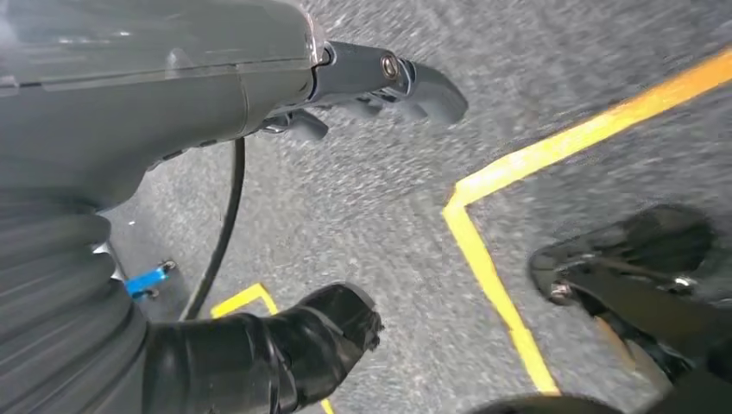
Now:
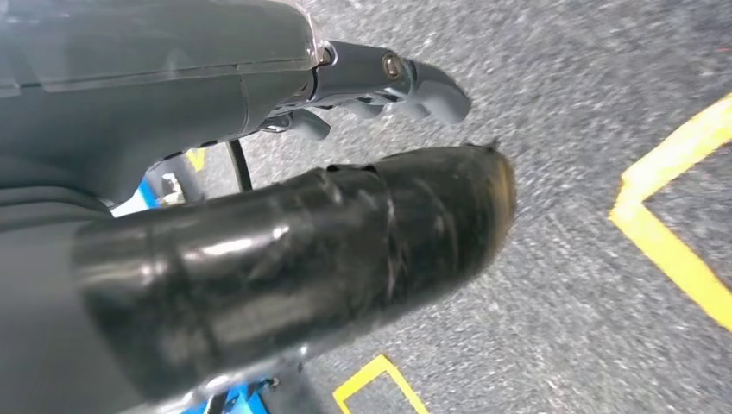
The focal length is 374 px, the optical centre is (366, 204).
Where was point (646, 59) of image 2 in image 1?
[488, 103]
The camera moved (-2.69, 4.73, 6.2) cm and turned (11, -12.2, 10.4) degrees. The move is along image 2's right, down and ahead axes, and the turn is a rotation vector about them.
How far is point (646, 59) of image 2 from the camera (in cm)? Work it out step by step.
Same point in image 1: (488, 103)
Lens distortion: small
Without the rotation = (488, 103) rotated by (-11, 12.2, -10.4) degrees = (561, 143)
Parallax in x = 561 - 646 = -85 px
Pixels from centre = 561 - 366 = 195 px
Depth = (focal length · move right - pixels from centre · move ahead) / parallax = (374 · (-2.69) - 195 · 6.2) / (-85) = (-1006.06 - 1209) / (-85) = -2215.06 / (-85) = 26.1 cm
